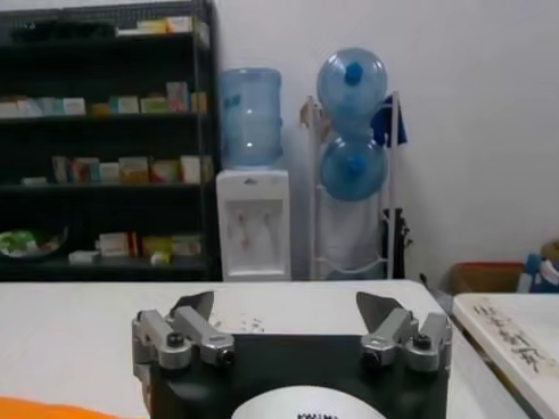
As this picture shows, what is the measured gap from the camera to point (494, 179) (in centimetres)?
184.2

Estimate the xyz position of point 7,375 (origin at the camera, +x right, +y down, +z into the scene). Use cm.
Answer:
(-32.7, 19.9, 43.3)

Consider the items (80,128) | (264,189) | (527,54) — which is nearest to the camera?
(264,189)

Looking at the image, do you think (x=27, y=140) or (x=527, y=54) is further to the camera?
(x=27, y=140)

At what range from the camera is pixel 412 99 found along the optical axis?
1777 mm

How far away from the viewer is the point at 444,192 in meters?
1.867

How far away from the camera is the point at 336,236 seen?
1.935 meters

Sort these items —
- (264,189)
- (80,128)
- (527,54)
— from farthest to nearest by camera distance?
1. (80,128)
2. (527,54)
3. (264,189)

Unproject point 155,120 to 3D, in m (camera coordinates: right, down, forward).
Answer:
(-0.621, -0.445, 1.842)

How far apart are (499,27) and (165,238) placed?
1839 mm

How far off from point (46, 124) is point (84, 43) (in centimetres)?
52.0

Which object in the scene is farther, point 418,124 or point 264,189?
point 418,124

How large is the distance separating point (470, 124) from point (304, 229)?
3.082ft

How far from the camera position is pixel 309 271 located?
6.428 feet

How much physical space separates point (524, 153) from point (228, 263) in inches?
58.85

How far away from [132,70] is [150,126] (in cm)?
27.8

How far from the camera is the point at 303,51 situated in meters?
1.751

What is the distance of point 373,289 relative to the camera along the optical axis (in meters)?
0.637

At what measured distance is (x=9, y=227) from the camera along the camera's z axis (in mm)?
1956

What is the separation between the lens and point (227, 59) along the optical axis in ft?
5.824

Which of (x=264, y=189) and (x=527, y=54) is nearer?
(x=264, y=189)

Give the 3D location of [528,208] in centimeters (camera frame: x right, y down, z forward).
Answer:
(123.2, -0.2, 186.7)

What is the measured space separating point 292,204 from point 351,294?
1290 millimetres
